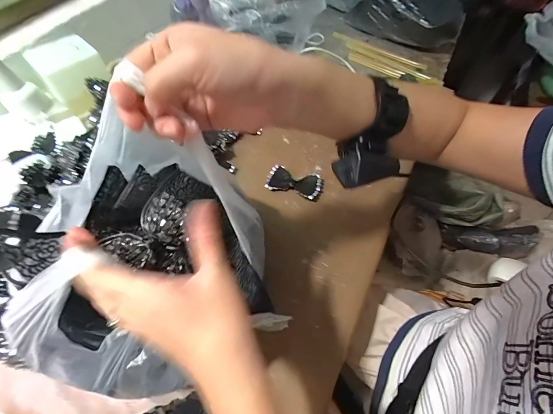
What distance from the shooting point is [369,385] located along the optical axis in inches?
17.45

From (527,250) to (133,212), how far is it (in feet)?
4.107

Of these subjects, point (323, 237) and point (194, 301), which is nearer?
point (194, 301)

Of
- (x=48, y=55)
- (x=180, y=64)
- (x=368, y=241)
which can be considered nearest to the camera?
(x=180, y=64)

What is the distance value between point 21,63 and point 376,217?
750mm

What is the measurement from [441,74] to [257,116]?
688mm

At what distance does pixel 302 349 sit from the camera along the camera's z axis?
40.0 cm

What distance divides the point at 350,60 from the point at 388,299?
1.921 feet

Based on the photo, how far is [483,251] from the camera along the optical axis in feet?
3.578

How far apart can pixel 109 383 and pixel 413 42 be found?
0.907m

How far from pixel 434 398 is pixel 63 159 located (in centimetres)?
61.1

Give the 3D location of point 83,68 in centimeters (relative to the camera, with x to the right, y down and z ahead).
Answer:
(-38.7, -27.7, 59.1)

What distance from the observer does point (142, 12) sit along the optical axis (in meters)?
0.778

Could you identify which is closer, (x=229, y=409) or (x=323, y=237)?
(x=229, y=409)

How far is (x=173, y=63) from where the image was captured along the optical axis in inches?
7.08

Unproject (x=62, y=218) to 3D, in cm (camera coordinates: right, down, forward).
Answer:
(-21.6, 1.1, 29.7)

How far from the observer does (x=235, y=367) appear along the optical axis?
197 millimetres

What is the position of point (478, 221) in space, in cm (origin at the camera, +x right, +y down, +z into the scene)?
(75.7, 5.3, 110.7)

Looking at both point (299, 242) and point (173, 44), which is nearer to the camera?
point (173, 44)

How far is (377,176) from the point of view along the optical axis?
27.7cm

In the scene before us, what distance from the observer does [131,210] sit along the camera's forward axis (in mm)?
352

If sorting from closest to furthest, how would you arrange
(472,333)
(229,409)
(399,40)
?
1. (229,409)
2. (472,333)
3. (399,40)

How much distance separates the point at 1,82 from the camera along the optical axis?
556 mm
